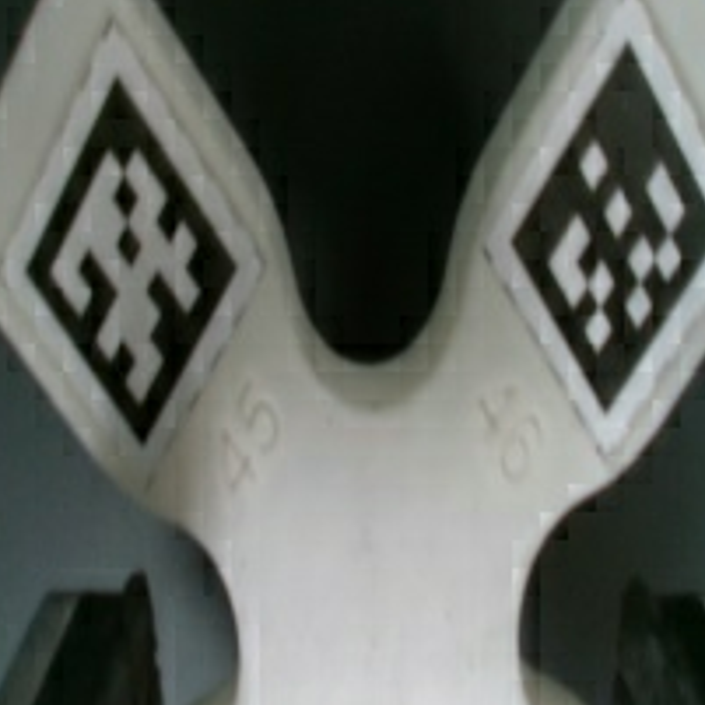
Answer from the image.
Q: what is distance of the spot at (461,405) to the camera
Tell me briefly.
A: It's 6.5 centimeters away.
Q: what is distance of the spot at (471,426) to the camera
Tell me briefly.
A: It's 6.6 centimeters away.
Q: what is distance of the spot at (99,250) to the camera
Tell me briefly.
A: It's 7.1 centimeters away.
Q: what is distance of the spot at (50,113) to the camera
Tell me briefly.
A: It's 6.5 centimeters away.
Q: what is distance of the spot at (461,492) to the camera
Tell me briefly.
A: It's 6.7 centimeters away.
Q: what is distance of the spot at (478,527) to the camera
Tell me briefly.
A: It's 6.7 centimeters away.
Q: What is the depth value of the spot at (436,359)? Tell me briefly.
A: Maybe 6.6 centimeters.
Q: How far apart, point to point, are the spot at (461,492) and the spot at (471,426)? Tell me briefly.
A: Around 0.5 centimeters, point to point.
